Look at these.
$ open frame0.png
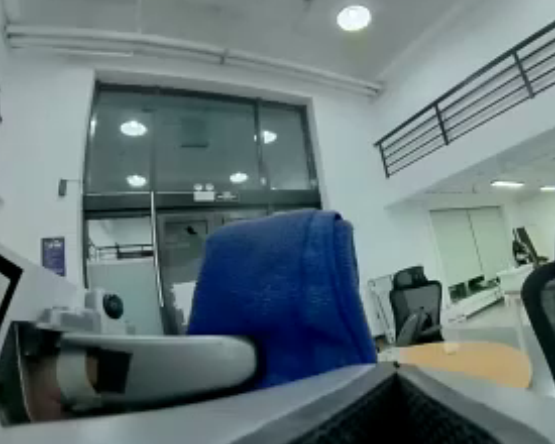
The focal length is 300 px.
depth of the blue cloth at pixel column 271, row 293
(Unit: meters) 0.14 metres.
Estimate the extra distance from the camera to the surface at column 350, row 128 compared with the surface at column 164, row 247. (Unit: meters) 1.15 metres.
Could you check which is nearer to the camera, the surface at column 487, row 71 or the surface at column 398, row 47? The surface at column 487, row 71.
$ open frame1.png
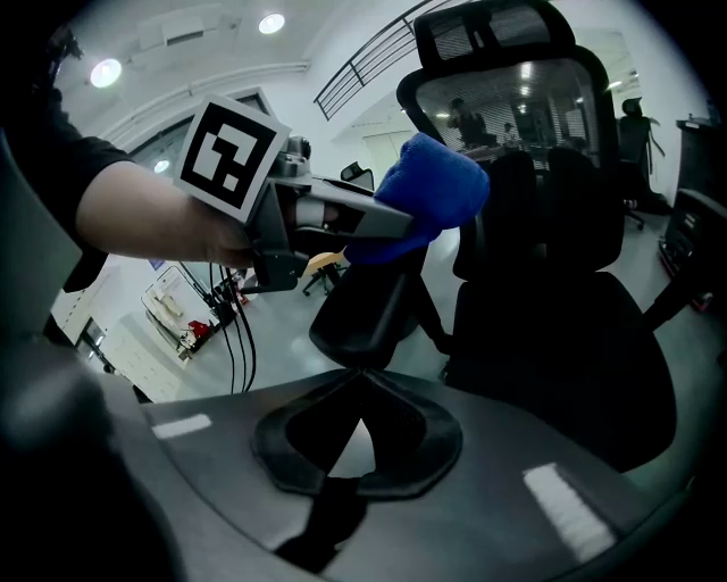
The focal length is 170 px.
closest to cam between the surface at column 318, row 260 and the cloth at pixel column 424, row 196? The cloth at pixel column 424, row 196.
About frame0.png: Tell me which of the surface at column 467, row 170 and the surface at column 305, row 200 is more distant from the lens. The surface at column 305, row 200.
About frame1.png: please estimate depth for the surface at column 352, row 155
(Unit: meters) 4.25 metres.
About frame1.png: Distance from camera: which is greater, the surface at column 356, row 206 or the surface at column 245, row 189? The surface at column 356, row 206.
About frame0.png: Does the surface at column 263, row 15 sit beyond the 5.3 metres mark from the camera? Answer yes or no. No.
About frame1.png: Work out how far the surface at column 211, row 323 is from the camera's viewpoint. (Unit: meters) 2.67 metres.
